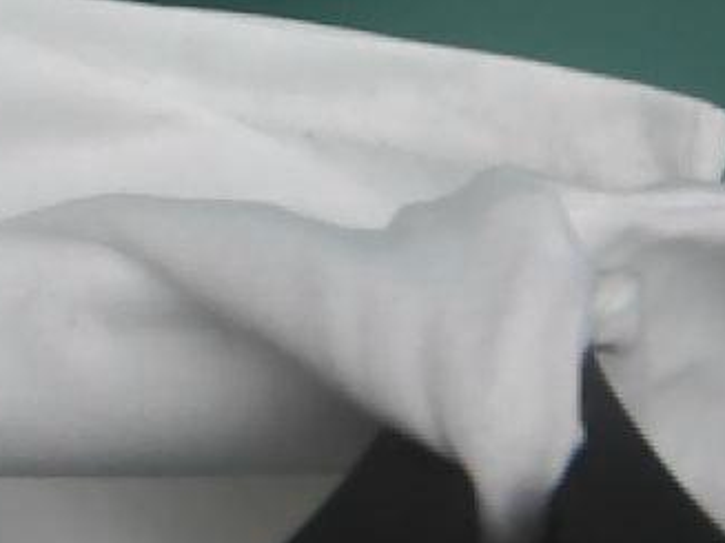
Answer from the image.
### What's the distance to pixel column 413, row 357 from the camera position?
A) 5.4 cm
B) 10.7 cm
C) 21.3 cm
B

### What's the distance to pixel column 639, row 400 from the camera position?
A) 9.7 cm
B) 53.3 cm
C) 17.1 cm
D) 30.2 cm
C

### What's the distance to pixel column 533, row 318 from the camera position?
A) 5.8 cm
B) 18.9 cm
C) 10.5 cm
C

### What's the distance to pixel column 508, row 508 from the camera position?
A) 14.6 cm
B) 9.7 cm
B

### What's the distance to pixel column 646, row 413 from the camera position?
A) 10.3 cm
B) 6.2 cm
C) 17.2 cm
C

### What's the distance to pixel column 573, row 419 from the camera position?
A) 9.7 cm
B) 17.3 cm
A

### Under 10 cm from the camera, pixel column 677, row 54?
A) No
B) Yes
A

